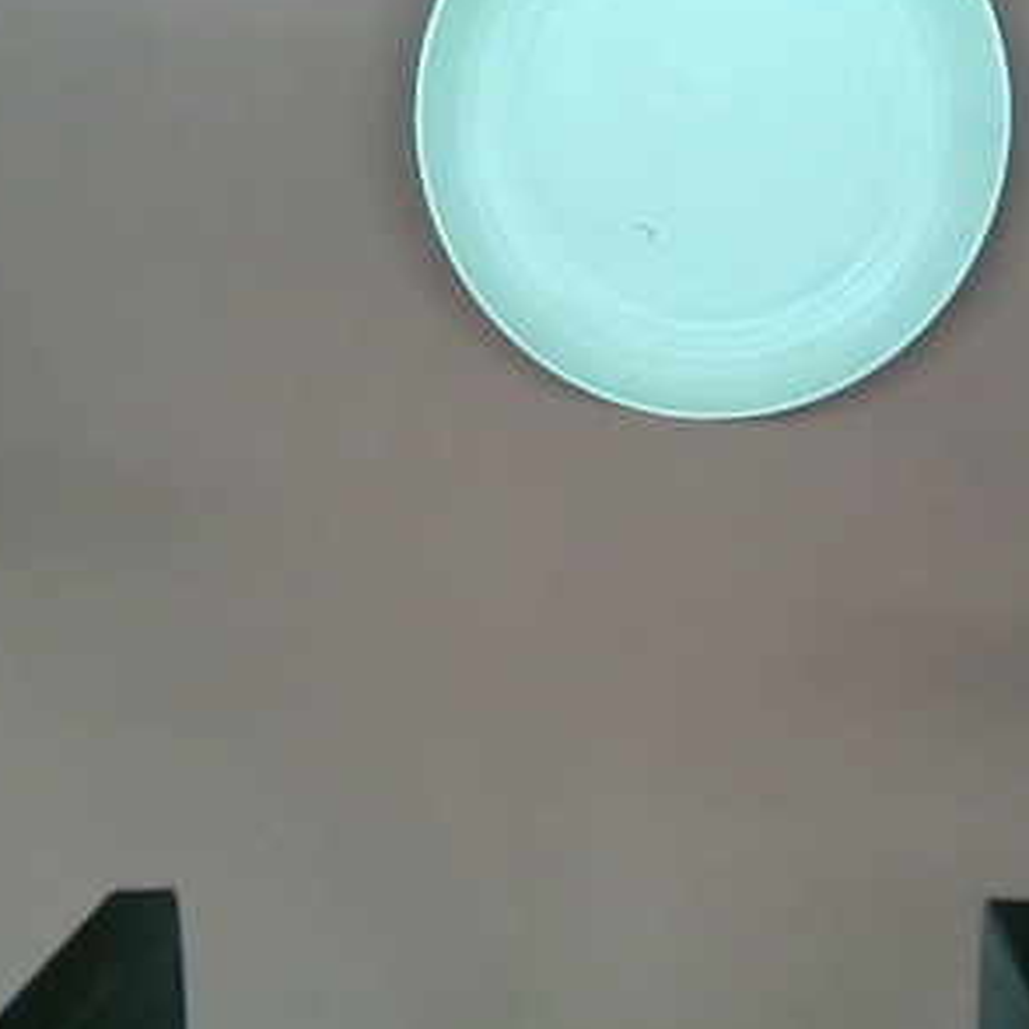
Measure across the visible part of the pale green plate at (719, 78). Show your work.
Real size ≈ 22.9 cm
Edge pixels: (418, 115), (1009, 115)
Apparent size = 1009 − 418 = 591 px
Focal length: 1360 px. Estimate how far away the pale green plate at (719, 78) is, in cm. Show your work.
Depth = focal length × real size / apparent size = 1360 × 22.9 / 591 = 52.7 cm
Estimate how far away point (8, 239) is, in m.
0.56
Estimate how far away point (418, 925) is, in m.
0.65
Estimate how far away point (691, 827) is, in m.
0.62
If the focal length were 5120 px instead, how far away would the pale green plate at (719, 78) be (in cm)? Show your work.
Depth = focal length × real size / apparent size = 5120 × 22.9 / 591 = 198.4 cm
